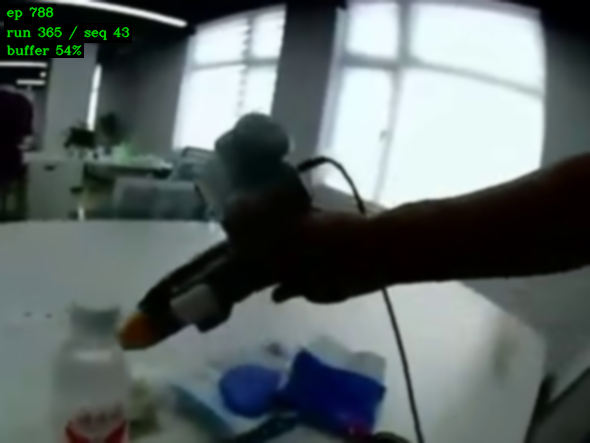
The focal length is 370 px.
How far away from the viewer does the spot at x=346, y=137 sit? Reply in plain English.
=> In camera coordinates, the spot at x=346, y=137 has a depth of 2.89 m.
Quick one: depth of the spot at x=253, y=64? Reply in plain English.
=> The camera is separated from the spot at x=253, y=64 by 3.52 m.
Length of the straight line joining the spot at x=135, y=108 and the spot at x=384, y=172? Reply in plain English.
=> The real-world distance between the spot at x=135, y=108 and the spot at x=384, y=172 is approximately 4.04 m.
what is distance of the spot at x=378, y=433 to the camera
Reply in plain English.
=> The spot at x=378, y=433 has a depth from the camera of 0.39 m.
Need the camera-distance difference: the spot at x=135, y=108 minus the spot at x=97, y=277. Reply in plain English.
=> In this image, the spot at x=135, y=108 is behind the spot at x=97, y=277 by roughly 4.46 m.
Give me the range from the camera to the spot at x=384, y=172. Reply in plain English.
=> The depth of the spot at x=384, y=172 is 2.65 m.
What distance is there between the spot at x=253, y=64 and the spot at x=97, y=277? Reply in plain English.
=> From the spot at x=253, y=64 to the spot at x=97, y=277 it is 3.40 m.
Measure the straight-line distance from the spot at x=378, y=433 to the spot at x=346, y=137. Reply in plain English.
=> The estimated distance from the spot at x=346, y=137 to the spot at x=378, y=433 is 2.69 m.
